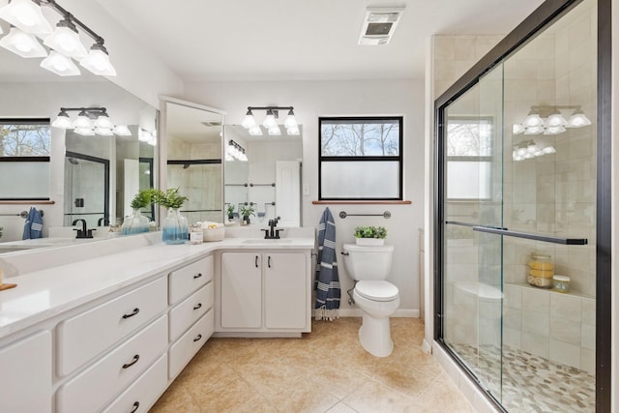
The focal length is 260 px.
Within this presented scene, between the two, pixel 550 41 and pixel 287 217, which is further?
pixel 287 217

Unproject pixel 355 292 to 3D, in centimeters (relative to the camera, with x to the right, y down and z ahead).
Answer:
(37, 69, 210)

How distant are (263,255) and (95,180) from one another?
4.05 feet

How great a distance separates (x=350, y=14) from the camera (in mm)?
1758

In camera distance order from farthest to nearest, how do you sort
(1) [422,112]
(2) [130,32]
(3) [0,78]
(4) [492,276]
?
(1) [422,112]
(2) [130,32]
(4) [492,276]
(3) [0,78]

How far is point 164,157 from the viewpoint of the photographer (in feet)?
7.91

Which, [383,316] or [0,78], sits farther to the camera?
[383,316]

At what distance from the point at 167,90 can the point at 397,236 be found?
2.61 metres

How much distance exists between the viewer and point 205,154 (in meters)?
2.59

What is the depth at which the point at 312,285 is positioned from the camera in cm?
266

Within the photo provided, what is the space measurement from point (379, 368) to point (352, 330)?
0.55m

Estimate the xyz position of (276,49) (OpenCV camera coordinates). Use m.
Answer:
(-0.28, -1.30, 2.17)

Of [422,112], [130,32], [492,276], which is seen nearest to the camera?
[492,276]

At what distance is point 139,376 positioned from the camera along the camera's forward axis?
125 centimetres

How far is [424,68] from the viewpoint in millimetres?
2463

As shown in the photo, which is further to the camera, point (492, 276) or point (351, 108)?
point (351, 108)

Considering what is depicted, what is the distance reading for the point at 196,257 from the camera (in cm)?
183

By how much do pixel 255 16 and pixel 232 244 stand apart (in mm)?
1680

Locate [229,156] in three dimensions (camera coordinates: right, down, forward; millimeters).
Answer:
(-810, -510, 2666)

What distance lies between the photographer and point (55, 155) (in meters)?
1.41

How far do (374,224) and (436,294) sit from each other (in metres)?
0.88

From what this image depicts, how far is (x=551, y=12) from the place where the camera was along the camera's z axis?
1.04m

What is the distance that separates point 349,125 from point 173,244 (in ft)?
6.72
